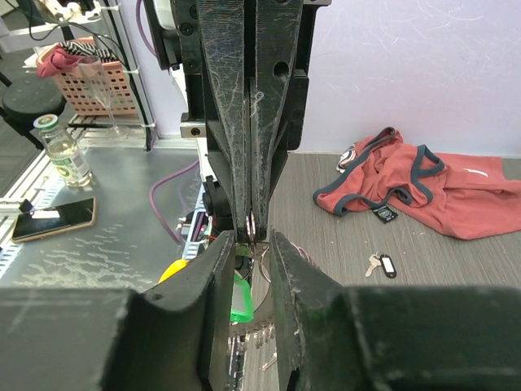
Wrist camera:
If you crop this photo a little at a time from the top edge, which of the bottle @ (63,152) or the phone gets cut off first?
The bottle
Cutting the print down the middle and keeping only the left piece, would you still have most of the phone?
Yes
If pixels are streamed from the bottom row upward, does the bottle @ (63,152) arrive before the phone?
No
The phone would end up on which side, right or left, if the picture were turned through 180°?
Right
